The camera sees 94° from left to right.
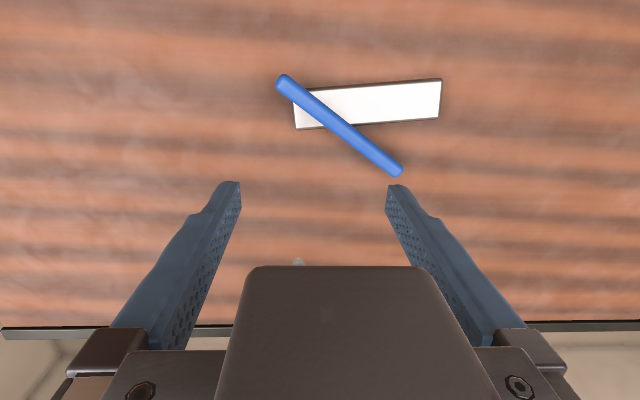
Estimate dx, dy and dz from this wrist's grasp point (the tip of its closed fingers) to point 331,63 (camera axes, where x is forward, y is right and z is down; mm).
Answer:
(80, 13, -111)

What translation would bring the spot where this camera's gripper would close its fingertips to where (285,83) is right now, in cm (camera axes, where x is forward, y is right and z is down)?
(6.0, -2.3, -8.7)

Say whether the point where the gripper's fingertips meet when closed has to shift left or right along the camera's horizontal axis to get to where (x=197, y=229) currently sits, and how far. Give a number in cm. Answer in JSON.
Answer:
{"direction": "left", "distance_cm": 4.4}

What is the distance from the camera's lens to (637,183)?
0.313 m

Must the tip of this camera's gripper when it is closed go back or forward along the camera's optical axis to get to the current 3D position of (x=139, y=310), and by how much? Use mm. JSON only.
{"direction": "back", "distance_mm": 89}

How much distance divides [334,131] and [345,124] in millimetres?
11

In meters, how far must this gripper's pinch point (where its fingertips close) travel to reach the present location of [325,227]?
0.153

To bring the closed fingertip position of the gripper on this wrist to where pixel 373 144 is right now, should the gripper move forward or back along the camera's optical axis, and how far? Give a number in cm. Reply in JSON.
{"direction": "forward", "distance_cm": 9.7}

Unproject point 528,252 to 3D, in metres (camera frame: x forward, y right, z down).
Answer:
(0.346, 0.240, 0.060)

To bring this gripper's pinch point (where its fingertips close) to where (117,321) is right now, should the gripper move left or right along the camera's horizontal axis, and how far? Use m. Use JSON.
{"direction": "left", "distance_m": 0.049}

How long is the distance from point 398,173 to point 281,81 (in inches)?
5.21

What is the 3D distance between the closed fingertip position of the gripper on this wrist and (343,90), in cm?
12.4

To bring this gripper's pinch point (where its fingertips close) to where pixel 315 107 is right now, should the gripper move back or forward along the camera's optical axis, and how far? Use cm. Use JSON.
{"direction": "forward", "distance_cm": 7.2}

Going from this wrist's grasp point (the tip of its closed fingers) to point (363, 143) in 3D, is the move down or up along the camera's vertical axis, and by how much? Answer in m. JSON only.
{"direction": "up", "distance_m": 0.047}

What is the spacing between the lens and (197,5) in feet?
0.744

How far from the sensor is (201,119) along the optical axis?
0.864 feet

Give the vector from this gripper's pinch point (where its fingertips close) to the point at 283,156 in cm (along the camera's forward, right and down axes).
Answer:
(11.3, -3.1, -3.9)

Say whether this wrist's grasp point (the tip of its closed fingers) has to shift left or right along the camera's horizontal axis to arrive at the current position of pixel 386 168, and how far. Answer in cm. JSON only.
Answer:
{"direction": "right", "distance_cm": 6.4}

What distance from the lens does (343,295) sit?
0.145ft
